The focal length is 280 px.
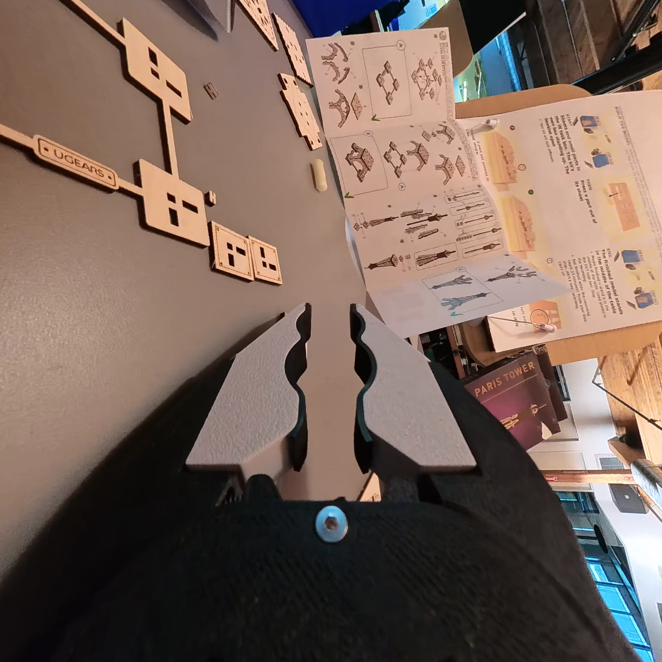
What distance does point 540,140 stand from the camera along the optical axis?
1.124 ft

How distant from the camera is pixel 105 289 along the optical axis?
81 millimetres

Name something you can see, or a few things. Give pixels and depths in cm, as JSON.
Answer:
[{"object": "purple box", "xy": [512, 401], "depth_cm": 28.9}, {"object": "white stick", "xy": [319, 174], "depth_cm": 23.9}, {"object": "cross-shaped plate", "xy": [302, 111], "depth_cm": 24.8}, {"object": "folded instruction sheet", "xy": [412, 179], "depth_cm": 30.6}]

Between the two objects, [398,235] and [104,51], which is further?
[398,235]

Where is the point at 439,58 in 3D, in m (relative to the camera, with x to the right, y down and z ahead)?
(0.121, -0.304, 0.310)

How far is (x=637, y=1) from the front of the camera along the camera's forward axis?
313.5 cm

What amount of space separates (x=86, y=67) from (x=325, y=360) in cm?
16.2

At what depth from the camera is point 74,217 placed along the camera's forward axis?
78 mm

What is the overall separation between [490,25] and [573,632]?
2.072m

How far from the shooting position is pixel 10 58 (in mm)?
73

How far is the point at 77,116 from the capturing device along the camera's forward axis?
3.33 inches

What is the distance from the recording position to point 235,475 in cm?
6.2

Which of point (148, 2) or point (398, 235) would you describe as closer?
point (148, 2)

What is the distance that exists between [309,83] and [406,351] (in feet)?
1.065

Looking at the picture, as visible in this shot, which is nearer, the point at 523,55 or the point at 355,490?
the point at 355,490

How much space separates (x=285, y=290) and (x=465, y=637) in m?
0.148

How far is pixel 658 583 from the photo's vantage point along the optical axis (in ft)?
14.464

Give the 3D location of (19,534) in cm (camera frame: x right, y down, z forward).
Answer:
(-6.4, 4.2, 5.7)
